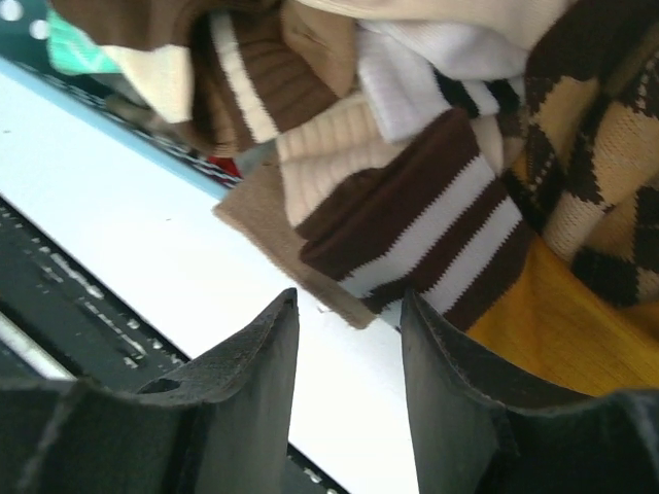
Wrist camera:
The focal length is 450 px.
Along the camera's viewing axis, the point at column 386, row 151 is 13.7 cm out.
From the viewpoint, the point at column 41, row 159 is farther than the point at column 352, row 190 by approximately 12.8 cm.
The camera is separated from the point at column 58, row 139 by 26.6 cm.
